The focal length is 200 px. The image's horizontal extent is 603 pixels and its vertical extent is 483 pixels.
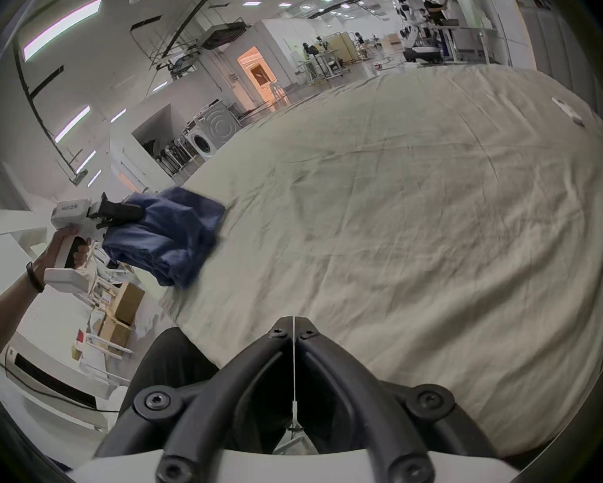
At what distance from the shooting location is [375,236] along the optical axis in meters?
0.201

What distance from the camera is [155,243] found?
27.1 centimetres

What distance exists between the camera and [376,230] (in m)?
0.204

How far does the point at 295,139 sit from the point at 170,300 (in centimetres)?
49.3

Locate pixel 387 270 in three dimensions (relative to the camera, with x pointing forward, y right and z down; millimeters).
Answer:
(172, 80, 27)

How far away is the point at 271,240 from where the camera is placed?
27.4 cm

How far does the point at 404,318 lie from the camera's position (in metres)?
0.139

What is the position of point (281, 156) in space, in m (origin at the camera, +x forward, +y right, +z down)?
(0.453, -0.048, -0.207)

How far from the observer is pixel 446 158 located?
0.210 m

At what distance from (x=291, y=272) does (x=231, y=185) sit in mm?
372

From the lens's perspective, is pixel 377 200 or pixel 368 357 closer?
pixel 368 357

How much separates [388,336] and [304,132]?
0.524 metres

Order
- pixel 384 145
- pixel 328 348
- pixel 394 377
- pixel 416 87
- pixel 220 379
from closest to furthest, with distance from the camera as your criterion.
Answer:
pixel 220 379
pixel 328 348
pixel 394 377
pixel 384 145
pixel 416 87

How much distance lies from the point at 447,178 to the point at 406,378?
22.0 cm

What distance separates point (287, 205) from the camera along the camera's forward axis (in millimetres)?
310

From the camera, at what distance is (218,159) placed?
2.780 ft

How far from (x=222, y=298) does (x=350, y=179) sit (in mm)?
248

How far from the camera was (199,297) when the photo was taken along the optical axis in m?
0.276

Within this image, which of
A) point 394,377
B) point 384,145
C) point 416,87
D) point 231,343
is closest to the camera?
point 394,377

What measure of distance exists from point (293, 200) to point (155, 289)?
372 millimetres

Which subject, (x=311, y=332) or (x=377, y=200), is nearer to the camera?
(x=311, y=332)

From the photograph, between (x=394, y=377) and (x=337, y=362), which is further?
(x=394, y=377)

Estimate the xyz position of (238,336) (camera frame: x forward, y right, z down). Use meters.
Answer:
(0.202, -0.070, 0.109)
